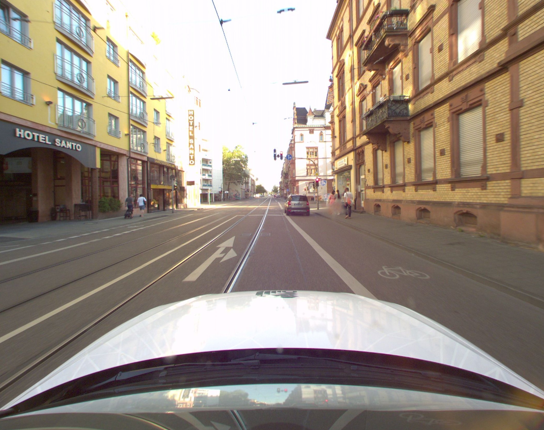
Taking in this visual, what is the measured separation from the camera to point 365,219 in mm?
13848

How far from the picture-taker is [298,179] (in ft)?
189

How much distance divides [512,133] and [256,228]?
906 centimetres

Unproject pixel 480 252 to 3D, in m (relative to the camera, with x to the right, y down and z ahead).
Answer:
(4.81, 0.83, 5.87)

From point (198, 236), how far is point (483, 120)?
973 centimetres

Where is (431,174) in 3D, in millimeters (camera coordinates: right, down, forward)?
(6324, -1604, 9883)

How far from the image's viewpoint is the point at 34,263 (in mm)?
5651

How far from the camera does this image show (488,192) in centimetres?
718

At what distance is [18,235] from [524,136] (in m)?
17.1

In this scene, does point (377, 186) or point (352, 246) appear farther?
point (377, 186)

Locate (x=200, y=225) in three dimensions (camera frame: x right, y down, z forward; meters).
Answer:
(-3.63, 0.51, 12.85)

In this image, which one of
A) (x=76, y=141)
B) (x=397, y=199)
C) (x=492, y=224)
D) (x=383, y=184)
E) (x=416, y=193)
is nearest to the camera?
(x=492, y=224)

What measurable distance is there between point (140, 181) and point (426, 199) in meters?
22.4

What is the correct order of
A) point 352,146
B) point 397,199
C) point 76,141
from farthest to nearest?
point 352,146 > point 76,141 > point 397,199

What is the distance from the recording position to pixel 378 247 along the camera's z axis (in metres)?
7.30

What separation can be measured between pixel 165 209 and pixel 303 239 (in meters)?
23.4

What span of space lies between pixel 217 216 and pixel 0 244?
11.5m

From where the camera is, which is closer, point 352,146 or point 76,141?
point 76,141

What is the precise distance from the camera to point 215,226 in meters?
12.0

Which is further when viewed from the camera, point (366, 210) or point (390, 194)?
point (366, 210)

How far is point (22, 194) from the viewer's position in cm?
1890

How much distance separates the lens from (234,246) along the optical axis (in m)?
7.27

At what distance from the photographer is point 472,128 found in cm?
774
